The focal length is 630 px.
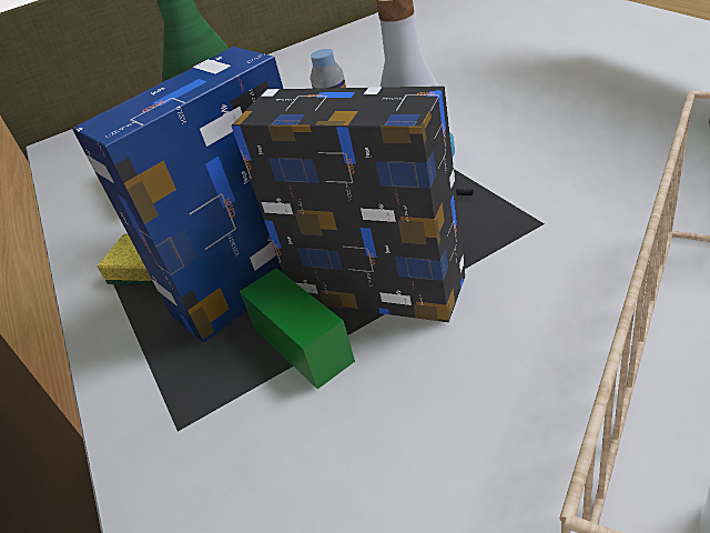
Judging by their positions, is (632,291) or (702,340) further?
(702,340)

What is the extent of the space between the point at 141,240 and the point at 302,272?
141 millimetres

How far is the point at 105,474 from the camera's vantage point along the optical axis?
496 mm

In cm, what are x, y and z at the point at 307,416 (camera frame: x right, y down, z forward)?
(-3.7, 11.9, 50.0)

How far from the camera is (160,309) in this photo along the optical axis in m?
0.639

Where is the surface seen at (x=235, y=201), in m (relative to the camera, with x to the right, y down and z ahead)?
(-0.104, -0.057, 0.554)

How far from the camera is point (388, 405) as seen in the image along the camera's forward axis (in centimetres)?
49.3

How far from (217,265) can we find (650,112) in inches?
20.93

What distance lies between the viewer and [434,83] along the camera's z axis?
0.564 meters

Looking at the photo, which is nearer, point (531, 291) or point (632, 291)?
point (632, 291)

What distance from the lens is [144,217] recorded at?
0.498m

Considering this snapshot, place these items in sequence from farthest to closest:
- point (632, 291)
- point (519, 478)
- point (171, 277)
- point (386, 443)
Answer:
1. point (171, 277)
2. point (386, 443)
3. point (519, 478)
4. point (632, 291)

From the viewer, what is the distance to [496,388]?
48.6cm

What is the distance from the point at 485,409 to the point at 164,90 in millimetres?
358

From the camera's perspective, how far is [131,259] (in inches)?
26.33

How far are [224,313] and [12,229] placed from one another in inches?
78.71

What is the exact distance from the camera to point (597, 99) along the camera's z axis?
78.8cm

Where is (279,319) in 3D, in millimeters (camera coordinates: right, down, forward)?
(-62, 43, 519)

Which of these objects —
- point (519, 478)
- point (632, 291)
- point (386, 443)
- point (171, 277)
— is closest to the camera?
point (632, 291)

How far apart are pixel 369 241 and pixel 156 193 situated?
0.173 m

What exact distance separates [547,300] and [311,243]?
0.687 ft

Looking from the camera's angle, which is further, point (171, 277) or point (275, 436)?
point (171, 277)

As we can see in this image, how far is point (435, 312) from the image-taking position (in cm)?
54.5
